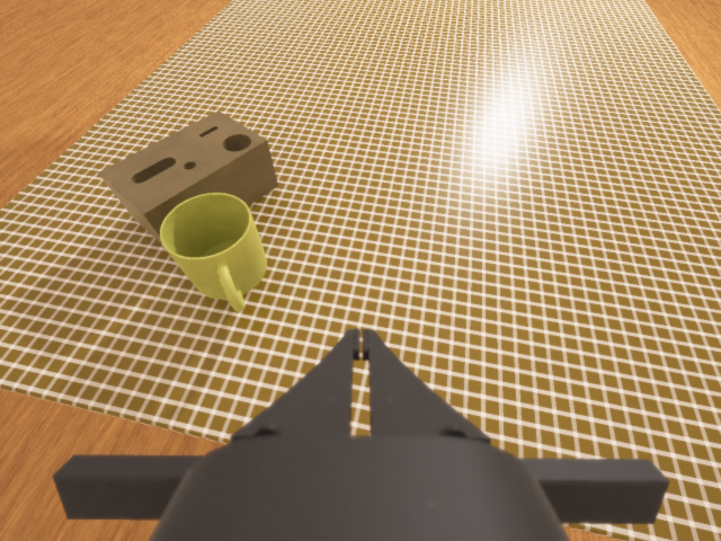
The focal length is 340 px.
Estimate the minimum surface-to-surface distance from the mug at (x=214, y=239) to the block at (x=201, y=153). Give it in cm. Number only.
2
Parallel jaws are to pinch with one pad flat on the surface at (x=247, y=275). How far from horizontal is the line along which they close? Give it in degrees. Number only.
1
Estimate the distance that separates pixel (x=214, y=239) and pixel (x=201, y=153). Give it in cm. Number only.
10
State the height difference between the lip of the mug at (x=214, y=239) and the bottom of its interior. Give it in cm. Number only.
8
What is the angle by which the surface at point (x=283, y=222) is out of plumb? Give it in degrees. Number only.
90
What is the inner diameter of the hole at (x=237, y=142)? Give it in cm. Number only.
3
